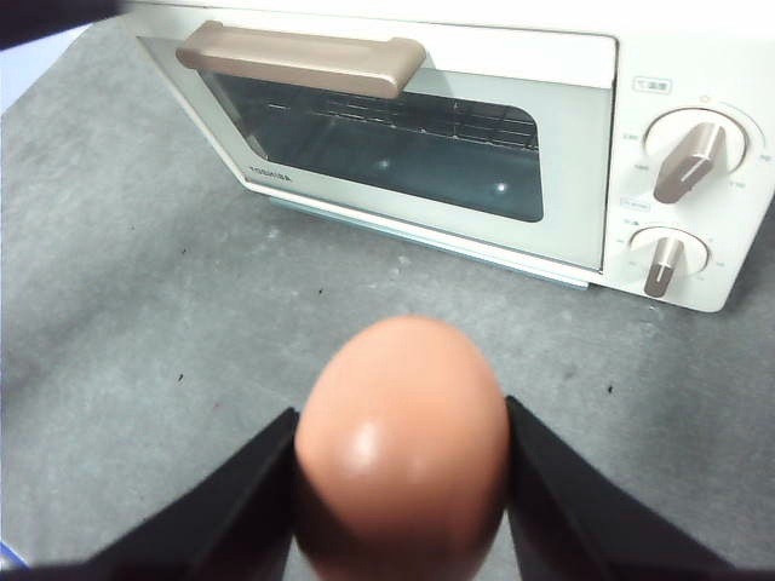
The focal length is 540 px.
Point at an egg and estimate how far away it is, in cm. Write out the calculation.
Location: (402, 441)
Endpoints: (294, 448), (507, 448)
Span in the image = 507 - 294 = 213 px
Actual span ~ 3.9 cm
Depth = focal length * actual span / span in the image = 540 * 3.9 / 213 = 9.9 cm
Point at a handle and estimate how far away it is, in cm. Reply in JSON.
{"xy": [348, 65], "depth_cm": 23.7}
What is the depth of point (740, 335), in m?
0.320
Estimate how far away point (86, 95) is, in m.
0.652
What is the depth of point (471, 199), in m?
0.329
